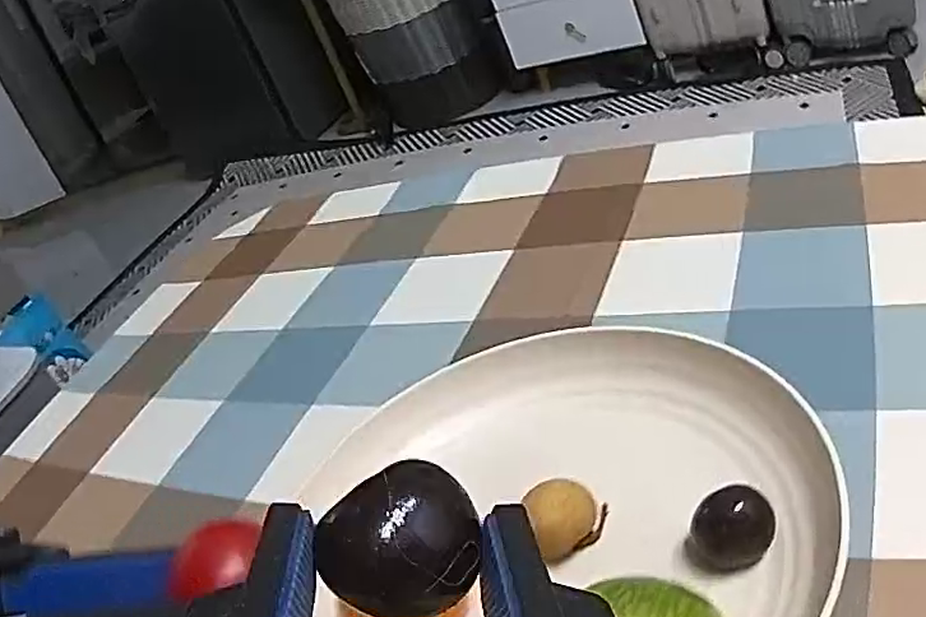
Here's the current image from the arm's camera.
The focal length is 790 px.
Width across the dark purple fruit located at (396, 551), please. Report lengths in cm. About 2.7 cm, judging by the image.
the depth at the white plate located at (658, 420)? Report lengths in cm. About 29.0 cm from the camera.
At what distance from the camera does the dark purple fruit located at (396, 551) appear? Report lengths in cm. The camera is 12.4 cm from the dark purple fruit located at (396, 551).
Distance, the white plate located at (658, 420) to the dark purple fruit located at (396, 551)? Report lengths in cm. About 19.5 cm, straight-line.
